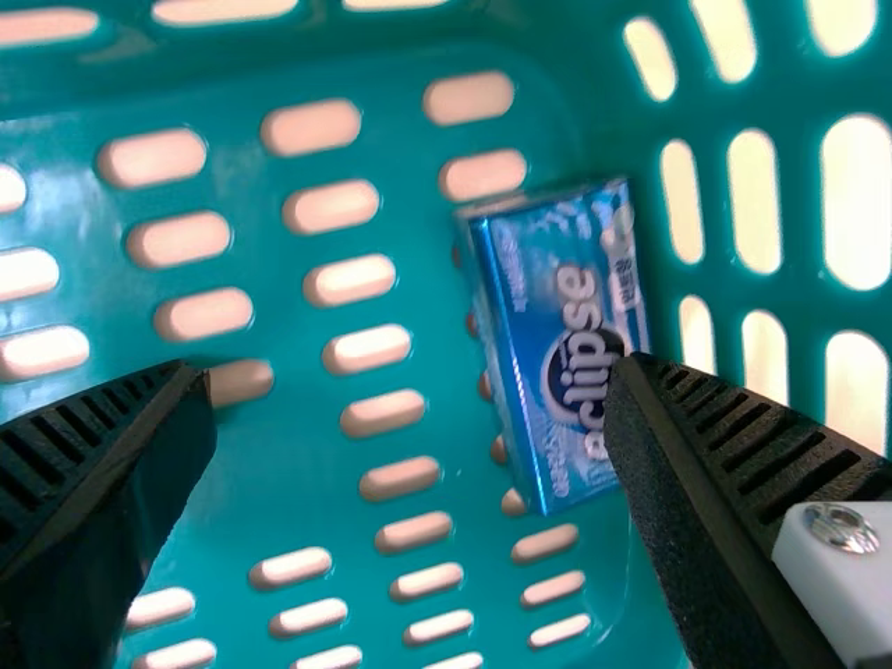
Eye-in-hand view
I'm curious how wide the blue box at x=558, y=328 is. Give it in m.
0.039
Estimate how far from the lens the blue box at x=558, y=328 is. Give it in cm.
12.6
